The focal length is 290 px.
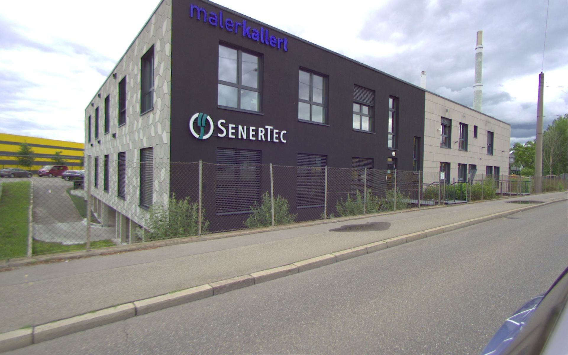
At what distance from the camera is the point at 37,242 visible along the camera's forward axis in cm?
1662

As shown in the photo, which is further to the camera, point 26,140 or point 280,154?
point 26,140

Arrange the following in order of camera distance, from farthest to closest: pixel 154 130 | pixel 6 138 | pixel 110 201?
pixel 6 138 → pixel 110 201 → pixel 154 130

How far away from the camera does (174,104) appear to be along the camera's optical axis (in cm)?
979

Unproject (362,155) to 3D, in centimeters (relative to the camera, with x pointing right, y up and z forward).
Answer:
(454, 102, 1628)

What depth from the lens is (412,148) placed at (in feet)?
65.0

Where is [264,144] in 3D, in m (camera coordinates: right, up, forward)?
(-0.65, 1.18, 12.11)

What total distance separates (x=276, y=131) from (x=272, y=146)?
641 mm

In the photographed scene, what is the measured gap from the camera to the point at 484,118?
28133mm

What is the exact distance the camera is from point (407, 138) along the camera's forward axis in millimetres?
19221

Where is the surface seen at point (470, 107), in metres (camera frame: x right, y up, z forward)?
(16.76, 5.67, 25.91)

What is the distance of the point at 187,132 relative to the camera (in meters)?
10.1

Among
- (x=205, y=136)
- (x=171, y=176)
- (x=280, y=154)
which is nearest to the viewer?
(x=171, y=176)

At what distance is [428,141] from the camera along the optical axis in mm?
21155

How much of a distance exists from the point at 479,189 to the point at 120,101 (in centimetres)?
2232

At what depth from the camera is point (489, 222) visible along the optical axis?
996 cm

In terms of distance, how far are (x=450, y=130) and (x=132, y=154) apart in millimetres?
23296

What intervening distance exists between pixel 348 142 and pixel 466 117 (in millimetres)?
16262

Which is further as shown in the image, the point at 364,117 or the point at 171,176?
the point at 364,117

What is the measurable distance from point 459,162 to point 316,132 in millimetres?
17062

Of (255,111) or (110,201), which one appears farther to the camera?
(110,201)

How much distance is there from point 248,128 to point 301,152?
3083 millimetres

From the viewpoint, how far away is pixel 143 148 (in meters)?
12.9
